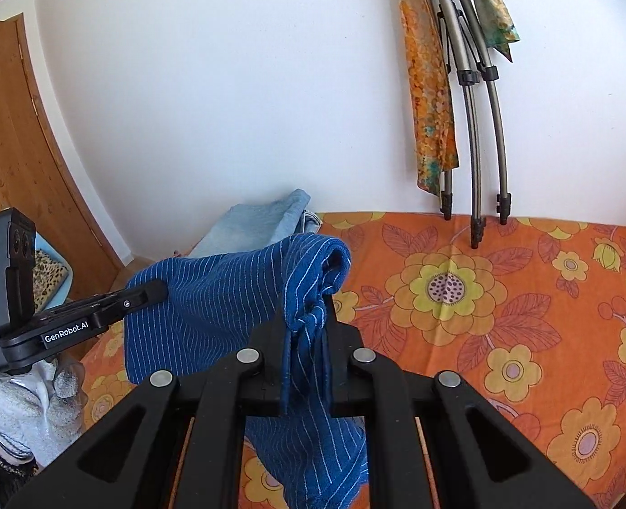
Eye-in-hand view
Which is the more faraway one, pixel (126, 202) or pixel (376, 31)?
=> Pixel (126, 202), by depth.
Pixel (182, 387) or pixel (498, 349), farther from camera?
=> Pixel (498, 349) is the farther one.
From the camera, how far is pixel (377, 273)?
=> The depth is 411 millimeters.
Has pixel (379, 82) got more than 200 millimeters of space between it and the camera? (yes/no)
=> Yes
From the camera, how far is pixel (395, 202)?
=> Close to 507 millimeters.
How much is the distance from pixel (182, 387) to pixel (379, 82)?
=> Around 454 millimeters, point to point.
